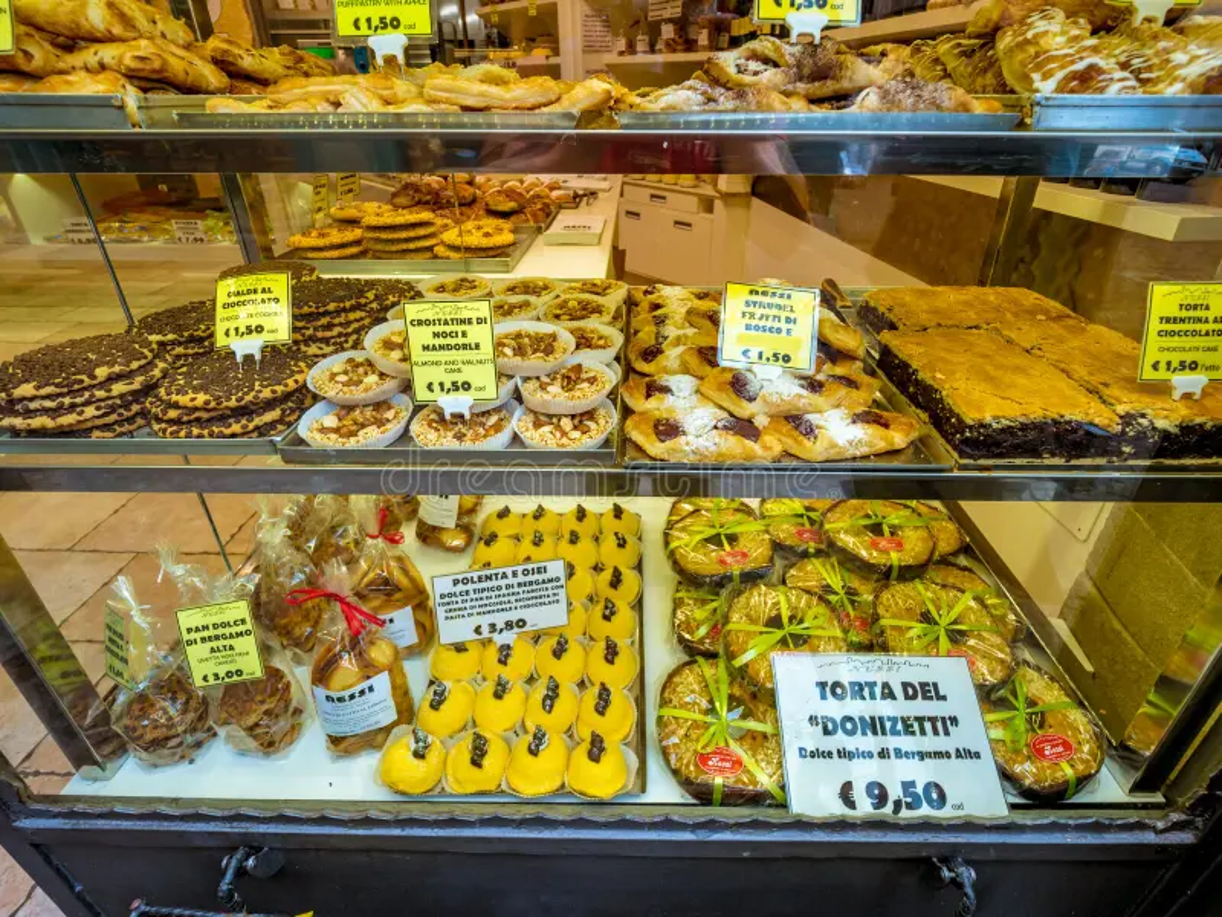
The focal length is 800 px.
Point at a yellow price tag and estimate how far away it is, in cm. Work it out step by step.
Pixel: (769, 327)
Edges: (721, 323), (816, 332)
Size in the image = sqrt((816 - 721)^2 + (332 - 323)^2) = 95 px
True size: about 9.1 cm
Distance = focal length * true size / size in the image = 800 * 9.1 / 95 = 76.6 cm
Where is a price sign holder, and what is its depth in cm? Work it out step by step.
Pixel: (885, 738)
Edges: (778, 705), (995, 772)
Size in the image = sqrt((995 - 778)^2 + (772 - 705)^2) = 227 px
True size: about 22.7 cm
Distance = focal length * true size / size in the image = 800 * 22.7 / 227 = 80.0 cm
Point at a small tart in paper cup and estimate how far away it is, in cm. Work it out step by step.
Pixel: (344, 411)
Edges: (297, 430), (410, 417)
Size in the image = sqrt((410 - 297)^2 + (430 - 417)^2) = 114 px
True size: about 11.1 cm
Distance = focal length * true size / size in the image = 800 * 11.1 / 114 = 77.9 cm
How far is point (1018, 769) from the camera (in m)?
0.812
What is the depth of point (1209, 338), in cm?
70.6
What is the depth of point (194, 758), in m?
0.886
